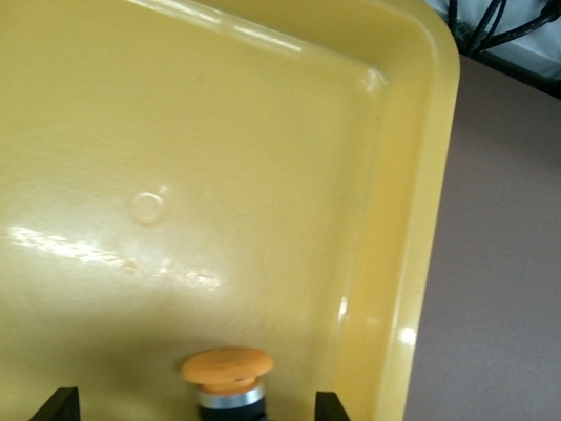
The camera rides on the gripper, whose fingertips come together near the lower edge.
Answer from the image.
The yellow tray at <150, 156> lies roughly 0.115 metres from the fingertips.
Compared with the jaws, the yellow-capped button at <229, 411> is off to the right.
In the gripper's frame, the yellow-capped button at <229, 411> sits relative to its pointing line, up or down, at 0.005 metres down.
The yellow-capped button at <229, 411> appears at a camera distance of 0.167 metres.
